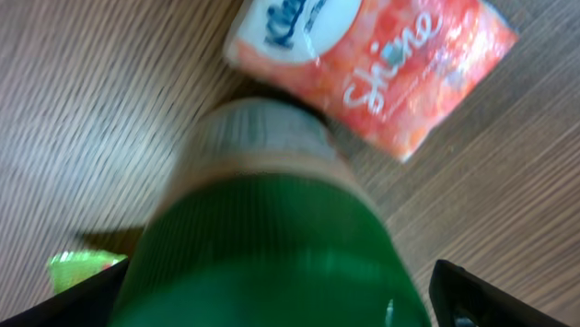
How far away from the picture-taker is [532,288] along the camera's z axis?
0.207 metres

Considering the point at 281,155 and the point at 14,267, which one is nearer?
the point at 281,155

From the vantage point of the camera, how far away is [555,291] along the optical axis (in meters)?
0.212

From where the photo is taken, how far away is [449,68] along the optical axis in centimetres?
9.1

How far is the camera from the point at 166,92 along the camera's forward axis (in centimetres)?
11.6

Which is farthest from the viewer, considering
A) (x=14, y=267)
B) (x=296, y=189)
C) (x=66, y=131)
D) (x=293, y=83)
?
(x=14, y=267)

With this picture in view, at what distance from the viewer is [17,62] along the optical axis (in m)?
0.105

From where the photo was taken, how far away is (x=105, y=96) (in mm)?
114

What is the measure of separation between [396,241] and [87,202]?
0.522 ft

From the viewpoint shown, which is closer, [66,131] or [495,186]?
[66,131]

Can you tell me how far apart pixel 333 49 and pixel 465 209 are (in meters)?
0.128

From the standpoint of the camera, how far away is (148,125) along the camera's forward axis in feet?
0.399

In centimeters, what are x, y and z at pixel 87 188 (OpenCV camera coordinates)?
(-9.1, 1.1, 13.2)

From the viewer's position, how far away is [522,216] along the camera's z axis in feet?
0.562

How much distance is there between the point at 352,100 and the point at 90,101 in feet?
0.326

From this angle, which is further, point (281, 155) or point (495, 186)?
point (495, 186)

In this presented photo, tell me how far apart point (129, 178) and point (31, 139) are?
3.9cm

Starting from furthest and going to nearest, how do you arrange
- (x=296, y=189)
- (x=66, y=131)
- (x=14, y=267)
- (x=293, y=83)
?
(x=14, y=267) > (x=66, y=131) > (x=293, y=83) > (x=296, y=189)

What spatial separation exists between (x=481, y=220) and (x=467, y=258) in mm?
30

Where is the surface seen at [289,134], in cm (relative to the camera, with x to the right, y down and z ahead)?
(0.0, -0.9, 9.2)

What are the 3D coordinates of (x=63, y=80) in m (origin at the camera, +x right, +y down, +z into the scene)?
(-0.085, -0.031, 0.110)

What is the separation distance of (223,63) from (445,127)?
10.2 cm

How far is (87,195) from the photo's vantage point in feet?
0.440
